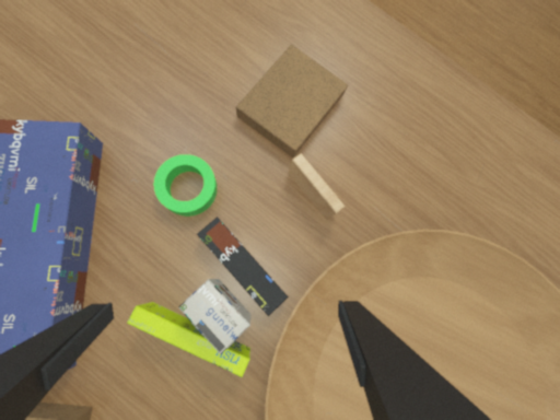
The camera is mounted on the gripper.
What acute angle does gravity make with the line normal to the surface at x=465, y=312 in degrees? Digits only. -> 0
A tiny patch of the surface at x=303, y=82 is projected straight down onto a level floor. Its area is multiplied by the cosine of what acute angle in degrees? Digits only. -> 0
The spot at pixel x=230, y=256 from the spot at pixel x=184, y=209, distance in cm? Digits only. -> 5.5
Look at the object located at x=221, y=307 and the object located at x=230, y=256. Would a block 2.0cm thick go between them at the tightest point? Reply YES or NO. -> NO
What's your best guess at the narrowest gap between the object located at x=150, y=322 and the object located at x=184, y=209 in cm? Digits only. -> 7.5
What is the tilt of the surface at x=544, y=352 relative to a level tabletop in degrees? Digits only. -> 26
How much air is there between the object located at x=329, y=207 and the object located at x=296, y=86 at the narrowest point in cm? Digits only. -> 0.8
